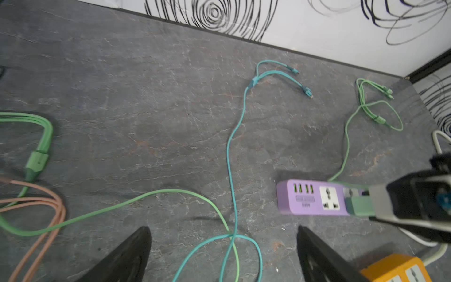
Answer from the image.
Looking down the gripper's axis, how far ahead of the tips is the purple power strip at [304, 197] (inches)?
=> The purple power strip at [304, 197] is 4.9 in ahead.
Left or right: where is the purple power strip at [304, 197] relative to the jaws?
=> For the purple power strip at [304, 197], it's right.
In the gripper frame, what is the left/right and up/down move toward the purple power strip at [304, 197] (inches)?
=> The in-plane displacement from the gripper axis to the purple power strip at [304, 197] amounts to 5.1 in right and 3.8 in down.
